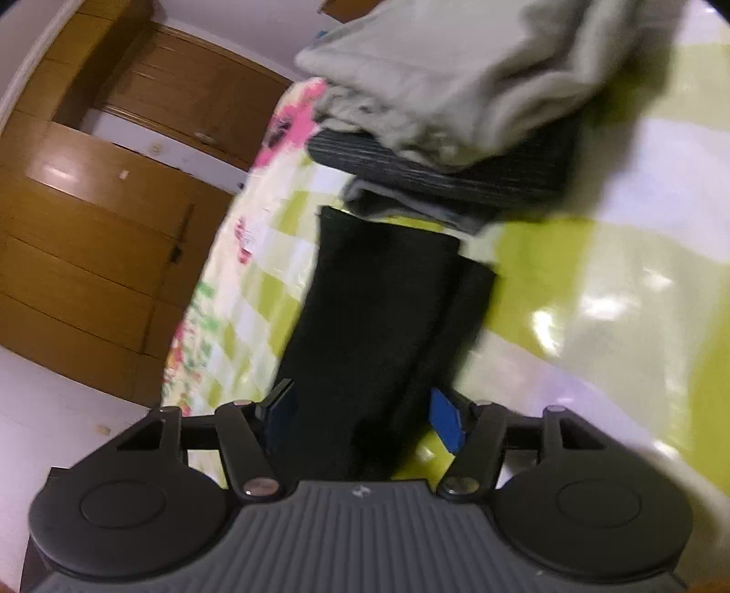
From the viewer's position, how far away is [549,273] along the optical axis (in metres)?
0.11

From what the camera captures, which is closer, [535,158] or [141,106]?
[535,158]

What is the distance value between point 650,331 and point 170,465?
0.432 ft

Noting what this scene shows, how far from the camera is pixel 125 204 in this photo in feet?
5.64

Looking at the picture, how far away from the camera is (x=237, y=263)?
0.60 m

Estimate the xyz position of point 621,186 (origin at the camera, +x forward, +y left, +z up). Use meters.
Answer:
(0.091, -0.097, 0.046)

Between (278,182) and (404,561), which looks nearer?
(404,561)

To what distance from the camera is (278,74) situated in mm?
2269

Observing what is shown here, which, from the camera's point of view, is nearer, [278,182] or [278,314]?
[278,314]

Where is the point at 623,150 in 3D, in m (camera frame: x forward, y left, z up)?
(0.091, -0.104, 0.063)

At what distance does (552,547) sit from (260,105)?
295.1 centimetres

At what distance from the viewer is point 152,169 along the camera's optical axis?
174.3 cm

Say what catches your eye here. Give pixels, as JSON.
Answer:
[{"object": "pants", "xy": [383, 292]}]

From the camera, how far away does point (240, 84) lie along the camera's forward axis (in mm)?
2182

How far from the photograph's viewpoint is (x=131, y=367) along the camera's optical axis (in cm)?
200.1

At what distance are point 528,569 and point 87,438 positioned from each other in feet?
7.71

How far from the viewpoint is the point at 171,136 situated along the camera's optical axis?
6.900 ft

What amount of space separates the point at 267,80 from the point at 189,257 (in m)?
1.61
